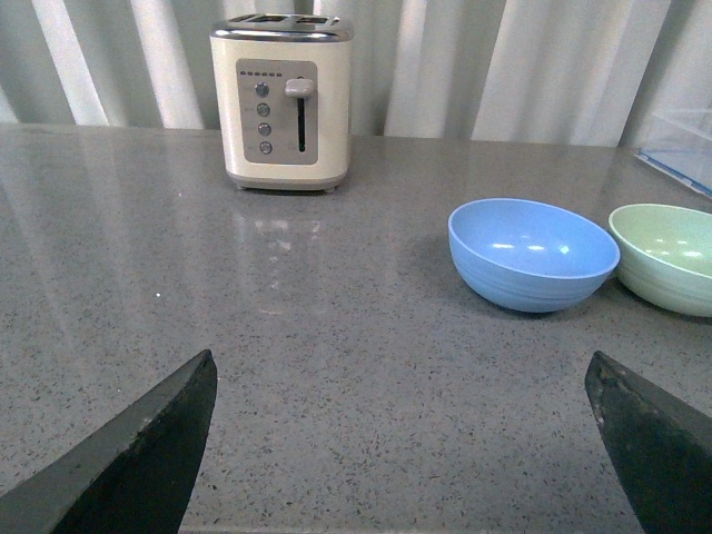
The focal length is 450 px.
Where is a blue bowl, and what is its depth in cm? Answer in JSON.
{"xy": [532, 256], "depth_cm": 40.8}
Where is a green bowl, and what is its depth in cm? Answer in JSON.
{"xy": [663, 239], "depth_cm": 42.6}
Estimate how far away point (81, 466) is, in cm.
6.5
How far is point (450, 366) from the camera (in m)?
0.307
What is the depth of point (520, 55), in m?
0.701
